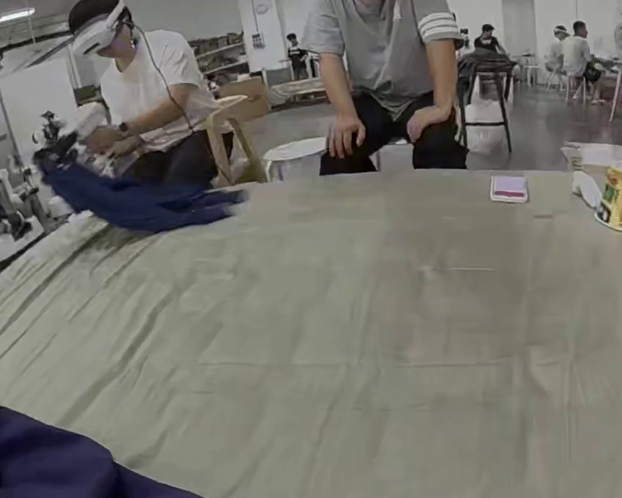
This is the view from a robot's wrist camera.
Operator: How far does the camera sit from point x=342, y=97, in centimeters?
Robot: 130.2 centimeters.
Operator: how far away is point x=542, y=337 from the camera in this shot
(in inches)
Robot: 15.8 inches.
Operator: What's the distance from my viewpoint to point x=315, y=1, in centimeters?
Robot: 129.2 centimeters.
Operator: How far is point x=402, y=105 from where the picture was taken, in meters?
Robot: 1.402 meters.
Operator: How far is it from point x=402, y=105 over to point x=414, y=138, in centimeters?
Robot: 25.4 centimeters.
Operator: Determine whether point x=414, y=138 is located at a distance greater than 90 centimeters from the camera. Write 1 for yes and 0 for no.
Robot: 1
